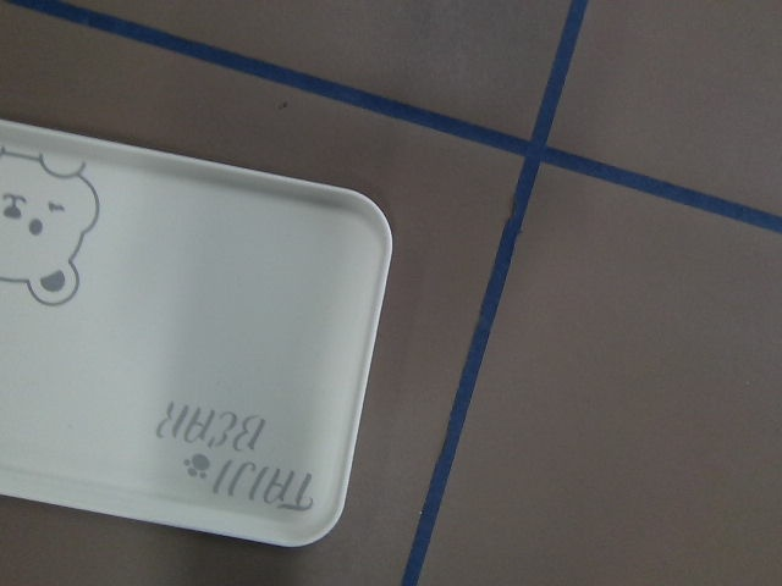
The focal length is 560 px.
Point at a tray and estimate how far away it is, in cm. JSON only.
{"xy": [191, 304], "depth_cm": 35.4}
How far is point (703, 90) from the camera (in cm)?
35.9
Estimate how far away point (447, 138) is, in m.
0.355
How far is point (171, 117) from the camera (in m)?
0.349
